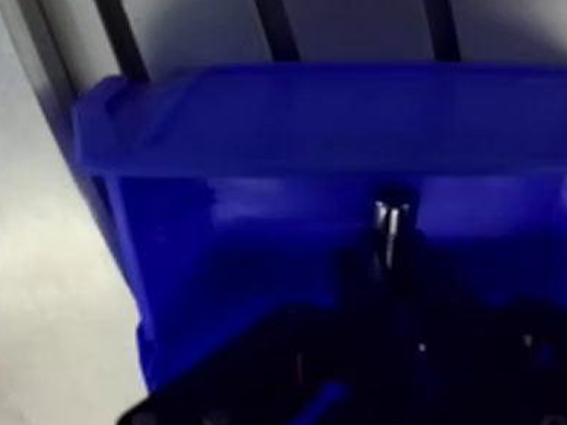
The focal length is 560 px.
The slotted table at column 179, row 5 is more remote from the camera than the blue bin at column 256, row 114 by 3 centimetres.
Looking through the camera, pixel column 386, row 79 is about 15 centimetres away.
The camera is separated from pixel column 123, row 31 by 18 centimetres.
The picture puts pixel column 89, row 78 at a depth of 18 centimetres.
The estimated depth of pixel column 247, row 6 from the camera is 16 centimetres.
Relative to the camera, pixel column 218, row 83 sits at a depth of 16 centimetres.
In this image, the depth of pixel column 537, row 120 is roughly 12 centimetres.
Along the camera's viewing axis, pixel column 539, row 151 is 11 centimetres out.
